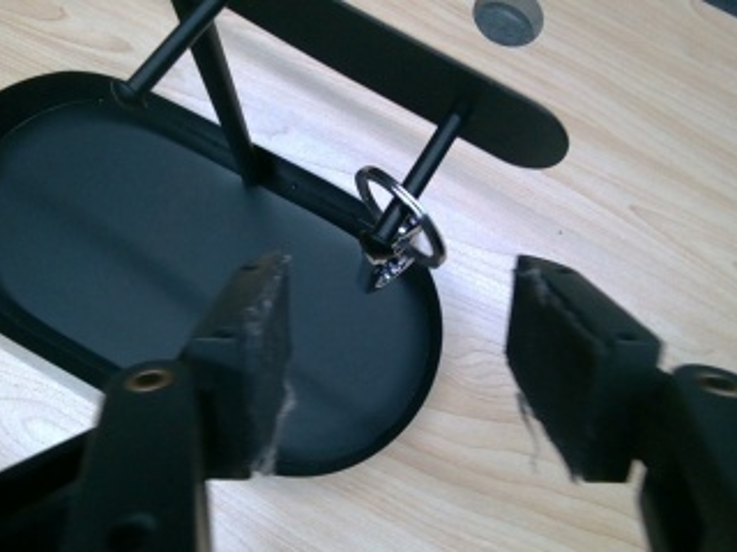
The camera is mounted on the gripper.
[INFO] pixel of the crossbar: x=413, y=79
[INFO] the point at x=597, y=33 observed depth: 35.4 cm
[INFO] the point at x=81, y=198 camera range: 29.6 cm
